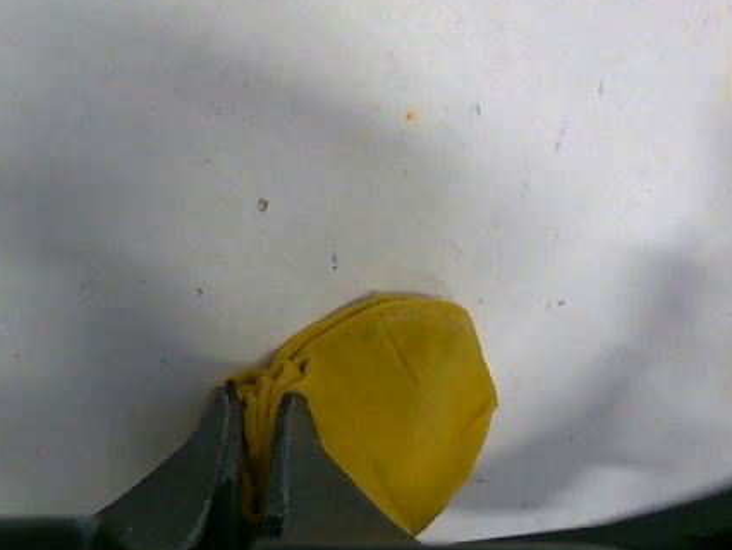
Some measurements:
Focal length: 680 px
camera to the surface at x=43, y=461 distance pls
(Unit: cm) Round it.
Approximately 13cm.
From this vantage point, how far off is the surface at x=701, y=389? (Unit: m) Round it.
Approximately 0.33m.
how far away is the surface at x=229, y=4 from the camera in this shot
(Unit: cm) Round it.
Approximately 13cm.
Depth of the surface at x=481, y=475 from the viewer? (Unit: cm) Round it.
Approximately 24cm.
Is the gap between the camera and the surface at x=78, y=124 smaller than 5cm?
No.
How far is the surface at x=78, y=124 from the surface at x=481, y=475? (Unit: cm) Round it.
Approximately 18cm.
